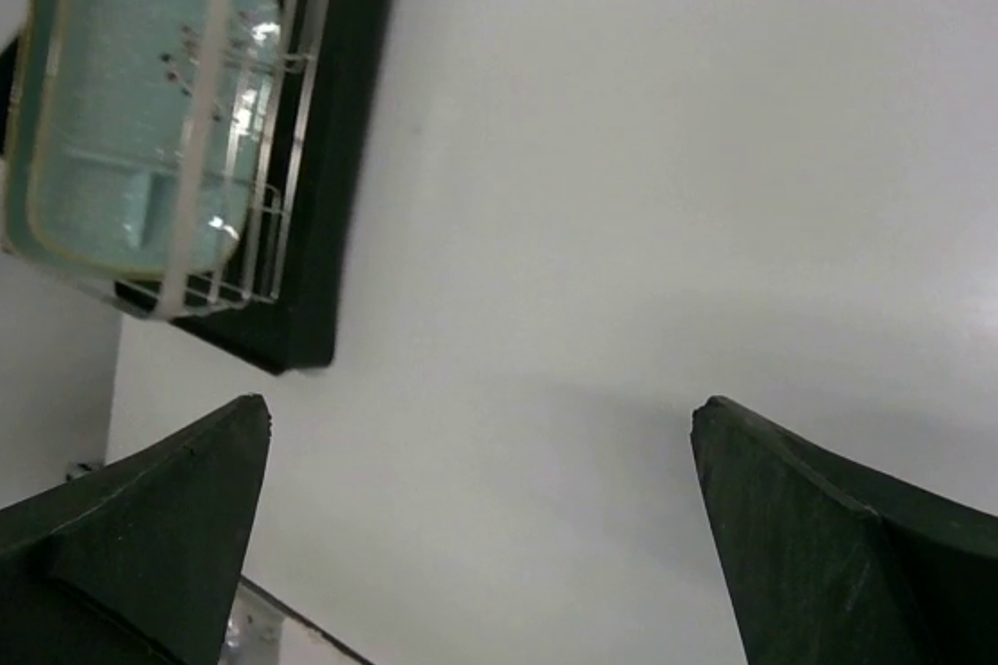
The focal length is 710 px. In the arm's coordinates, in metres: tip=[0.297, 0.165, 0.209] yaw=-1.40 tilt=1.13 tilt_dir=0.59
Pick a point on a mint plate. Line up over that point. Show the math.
Mint plate: pixel (135, 137)
Spot straight below the gripper: (802, 397)
Offset right in the picture ≈ -0.365 m
Offset up in the picture ≈ 0.168 m
Picture right, in the arm's axes = (cos(yaw), sin(yaw)) = (cos(-1.40), sin(-1.40)) = (0.170, -0.985)
Picture up, in the arm's axes = (-sin(yaw), cos(yaw)) = (0.985, 0.170)
Move = offset right × picture right + offset up × picture up = -0.365 × (0.170, -0.985) + 0.168 × (0.985, 0.170) = (0.103, 0.388) m
New position = tip + move = (0.297, 0.165) + (0.103, 0.388) = (0.400, 0.553) m
Distance to move = √(0.103² + 0.388²) = 0.401 m
Lined up to begin with (within 0.02 m)? 0.401 ≥ 0.02, so no
